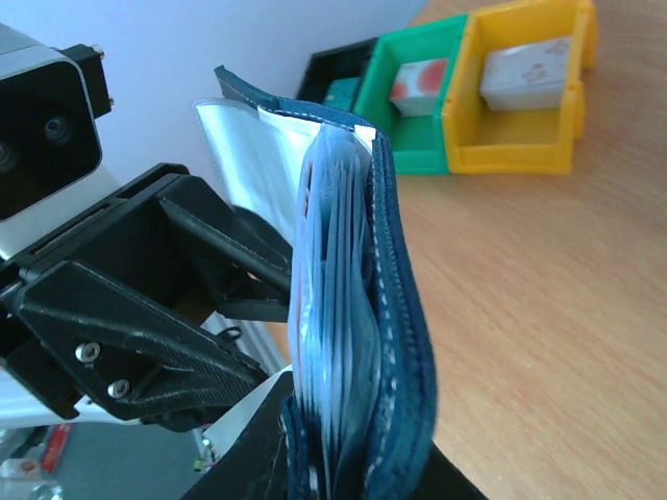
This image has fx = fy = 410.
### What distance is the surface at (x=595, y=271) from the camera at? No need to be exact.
around 361 mm

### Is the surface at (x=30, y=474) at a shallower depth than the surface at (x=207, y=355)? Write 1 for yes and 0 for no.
0

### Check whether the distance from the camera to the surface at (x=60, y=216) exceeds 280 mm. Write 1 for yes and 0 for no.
0

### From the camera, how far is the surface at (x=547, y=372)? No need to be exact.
around 353 mm

